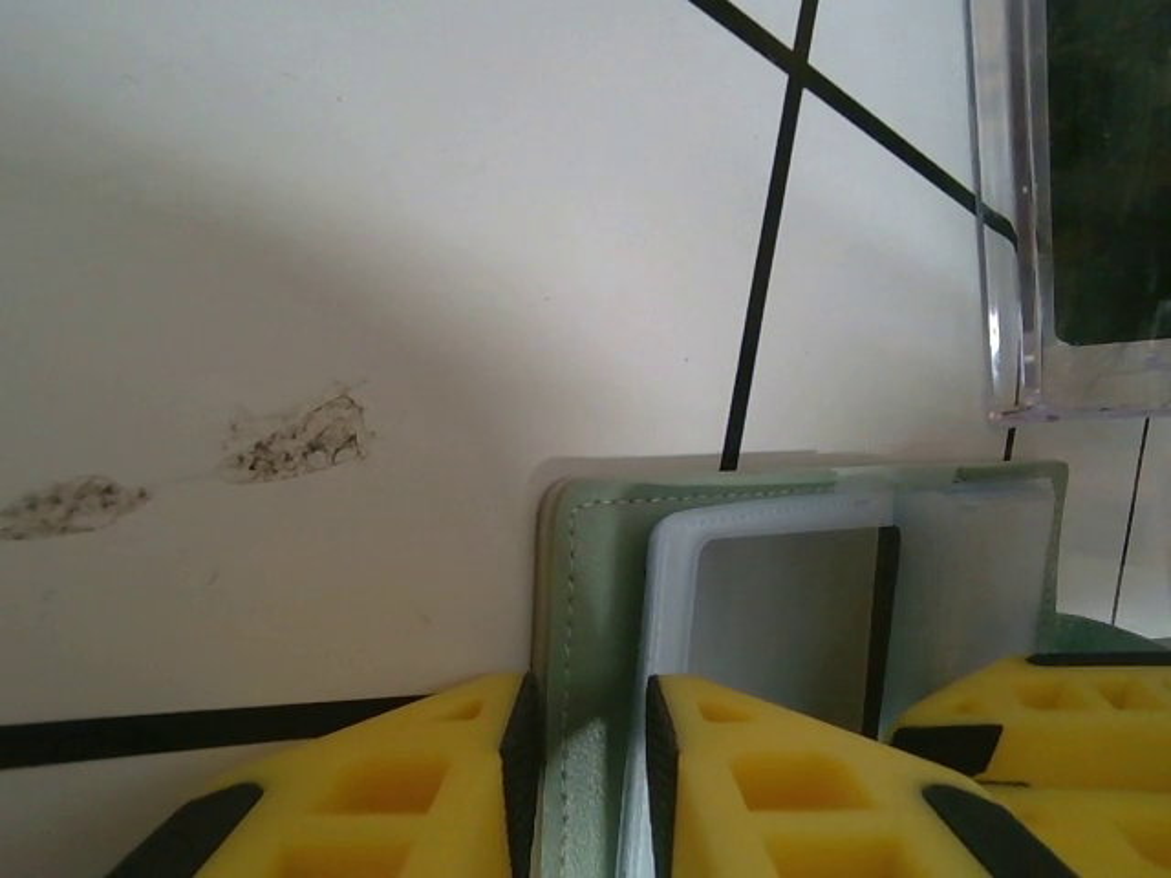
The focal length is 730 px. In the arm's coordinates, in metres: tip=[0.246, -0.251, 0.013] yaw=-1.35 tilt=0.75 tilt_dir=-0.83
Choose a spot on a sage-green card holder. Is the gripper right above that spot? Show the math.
Sage-green card holder: at (590, 549)
Going straight down, the gripper lands at: (574, 695)
Gap right in the picture: about 0.003 m
Gap up in the picture: about 0.020 m
Picture right, in the arm's axes = (cos(yaw), sin(yaw)) = (cos(-1.35), sin(-1.35)) = (0.219, -0.976)
Picture up, in the arm's axes = (-sin(yaw), cos(yaw)) = (0.976, 0.219)
Move = gap right * picture right + gap up * picture up = 0.003 * (0.219, -0.976) + 0.020 * (0.976, 0.219) = (0.020, 0.001) m
Goal = tip + move = (0.246, -0.251) + (0.020, 0.001) = (0.266, -0.250) m
Length of the move = sqrt(0.020^2 + 0.001^2) = 0.02002 m
Lined up (within 0.02 m)? 0.02002 >= 0.02, so no
